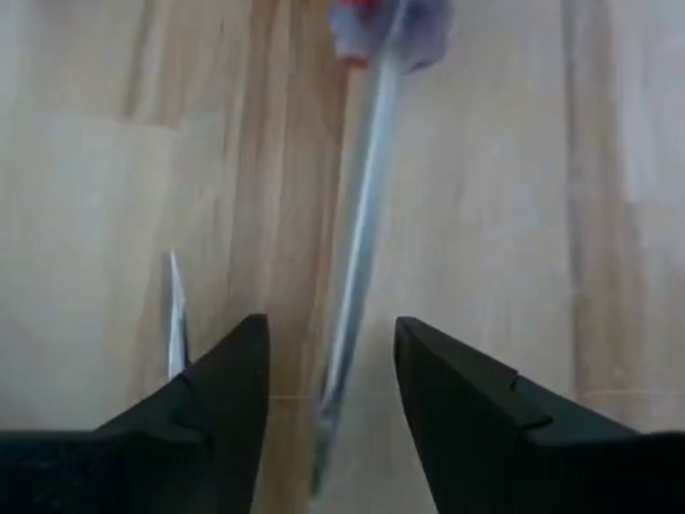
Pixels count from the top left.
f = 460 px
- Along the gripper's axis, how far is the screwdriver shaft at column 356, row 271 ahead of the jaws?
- Close to 16 millimetres.
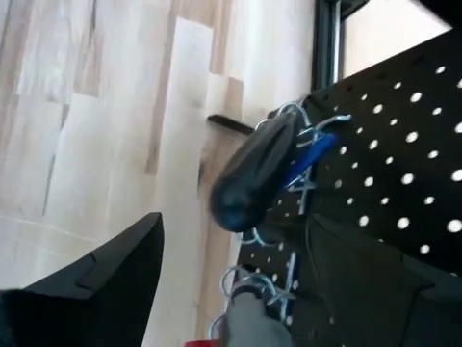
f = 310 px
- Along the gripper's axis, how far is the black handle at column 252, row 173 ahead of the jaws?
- Close to 88 millimetres.
